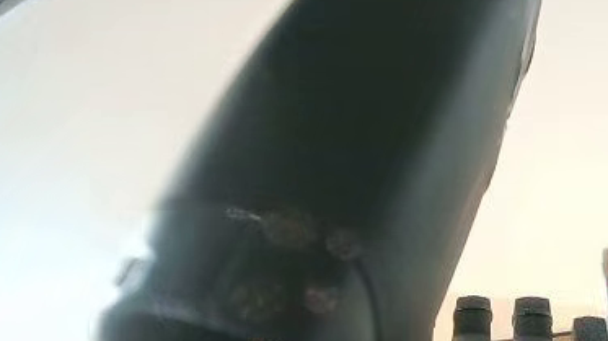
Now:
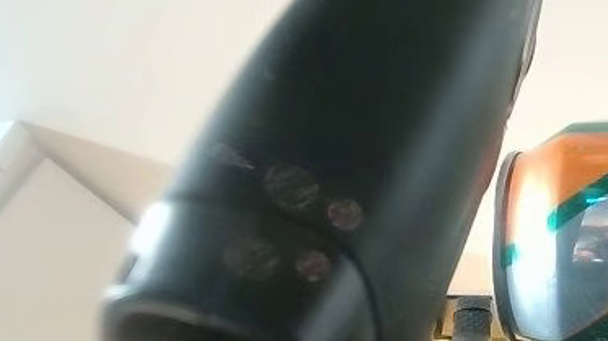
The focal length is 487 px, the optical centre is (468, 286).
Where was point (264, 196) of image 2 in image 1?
on the gripper
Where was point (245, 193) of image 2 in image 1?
on the gripper
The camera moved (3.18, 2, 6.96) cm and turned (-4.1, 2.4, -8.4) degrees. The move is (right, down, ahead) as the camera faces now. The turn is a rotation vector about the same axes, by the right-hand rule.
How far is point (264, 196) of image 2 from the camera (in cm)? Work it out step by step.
Match in image 1: it moves with the camera, so can't triangulate
Estimated depth ≈ 5.6 cm
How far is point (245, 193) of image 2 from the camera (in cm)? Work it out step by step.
Match in image 1: it moves with the camera, so can't triangulate
Estimated depth ≈ 5.6 cm
